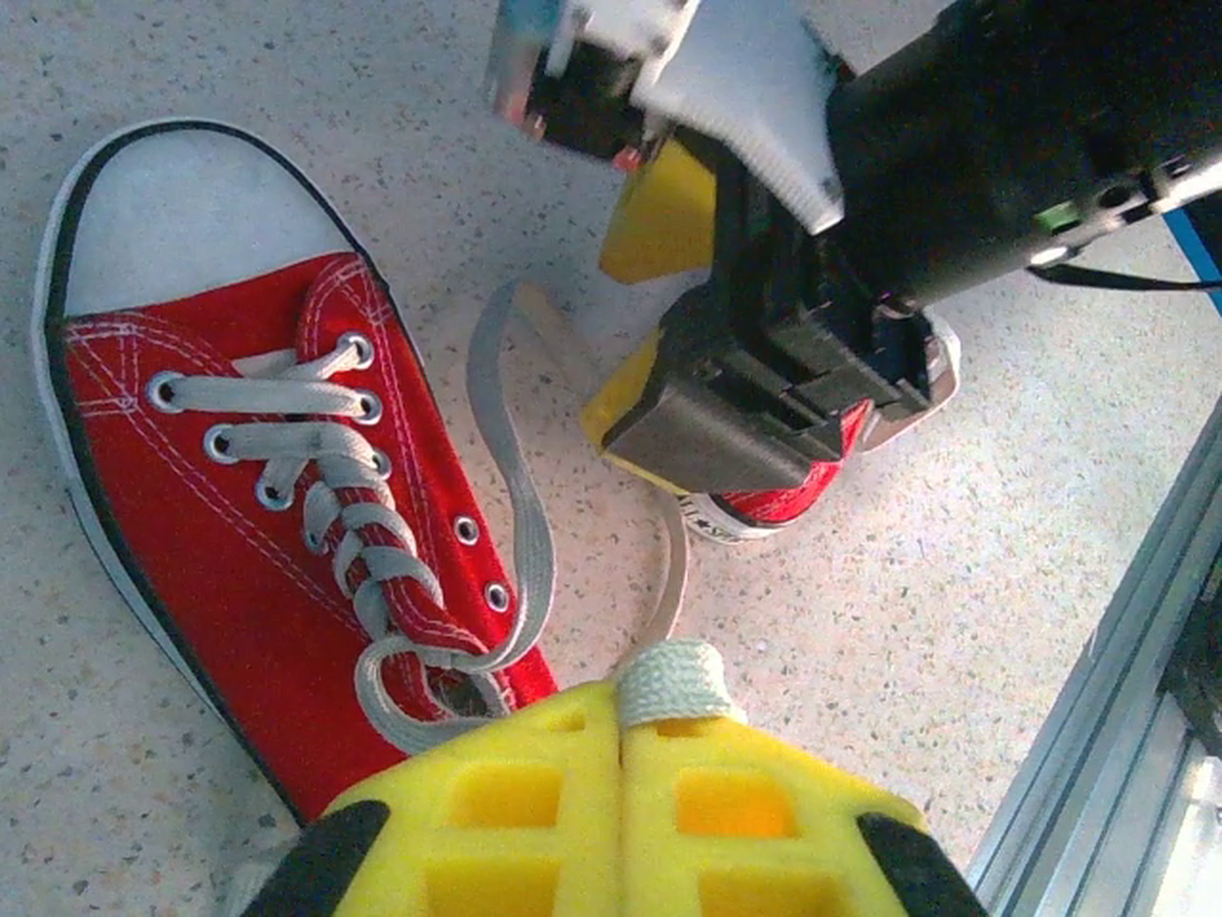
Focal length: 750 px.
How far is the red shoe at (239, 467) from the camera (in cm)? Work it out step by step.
Real span ≈ 8.8 cm
Edge pixels: (96, 550), (419, 365)
Apparent span = √((419 − 96)² + (550 − 365)²) = 372 px
Depth = focal length × real span ÷ apparent span = 750 × 8.8 ÷ 372 = 17.7 cm
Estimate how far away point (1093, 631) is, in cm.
38.8
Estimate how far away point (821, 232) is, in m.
0.17
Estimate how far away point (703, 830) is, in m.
0.07
